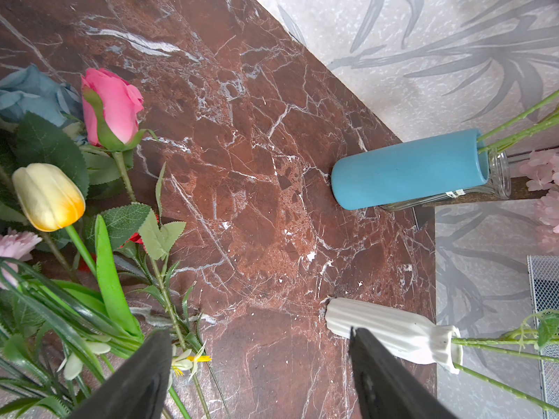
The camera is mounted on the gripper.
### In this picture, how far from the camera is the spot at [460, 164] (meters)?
around 0.328 meters

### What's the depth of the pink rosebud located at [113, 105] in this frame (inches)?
around 6.9 inches

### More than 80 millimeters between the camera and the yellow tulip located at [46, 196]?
yes

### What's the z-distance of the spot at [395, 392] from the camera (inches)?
around 2.6 inches

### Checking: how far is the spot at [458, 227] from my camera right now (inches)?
around 32.7 inches

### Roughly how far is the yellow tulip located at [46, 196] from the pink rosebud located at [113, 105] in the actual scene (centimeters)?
around 7.9 centimeters

